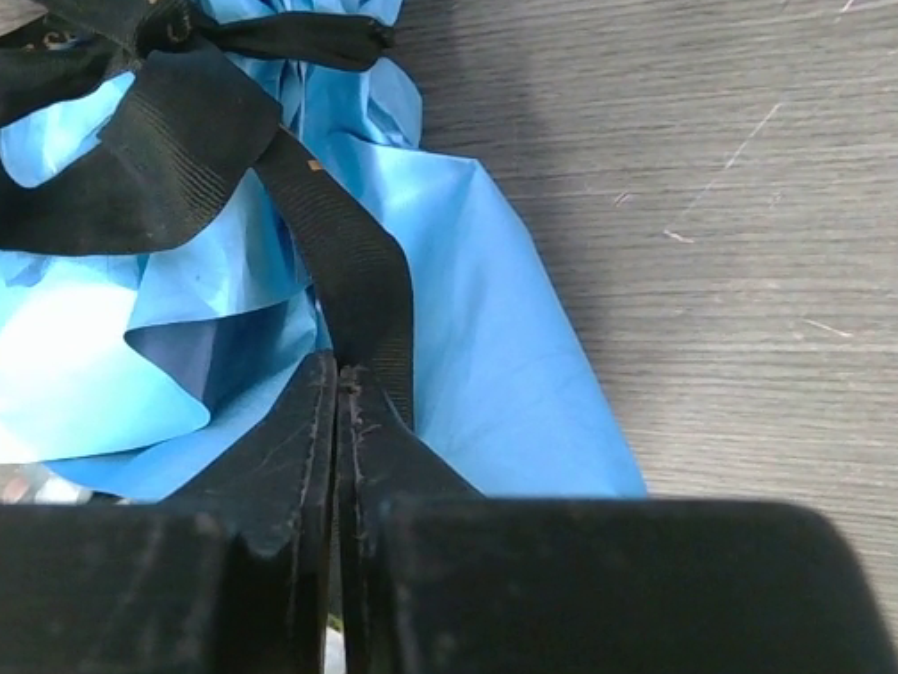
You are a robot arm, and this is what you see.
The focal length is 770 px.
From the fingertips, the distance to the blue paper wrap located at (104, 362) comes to 5 centimeters.
